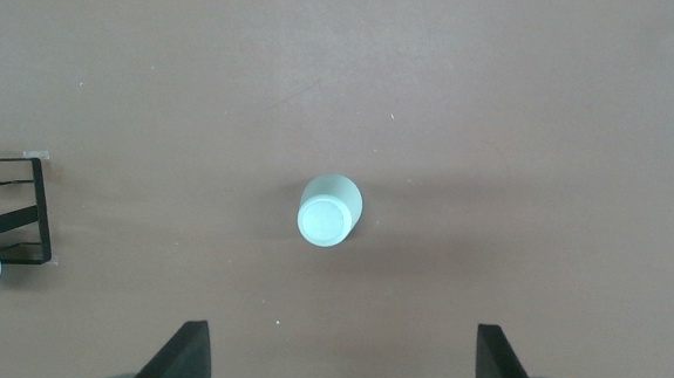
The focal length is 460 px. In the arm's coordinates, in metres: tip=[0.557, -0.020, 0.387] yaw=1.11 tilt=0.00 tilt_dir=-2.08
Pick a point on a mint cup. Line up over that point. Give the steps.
Mint cup: at (329, 212)
Going straight down, the gripper lands at: (367, 182)
Offset right in the image ≈ -0.038 m
Offset up in the image ≈ -0.018 m
Image right, in the arm's axes = (cos(yaw), sin(yaw)) = (cos(1.11), sin(1.11)) = (0.445, 0.896)
Image up, in the arm's axes = (-sin(yaw), cos(yaw)) = (-0.896, 0.445)
Move = offset right × image right + offset up × image up = -0.038 × (0.445, 0.896) + (-0.018) × (-0.896, 0.445) = (-0.001, -0.042) m
Target = tip + move = (0.557, -0.020) + (-0.001, -0.042) = (0.556, -0.062) m
Length of the move = √((-0.001)² + (-0.042)²) = 0.042 m
Lined up before moving (within 0.02 m)? 0.042 ≥ 0.02, so no
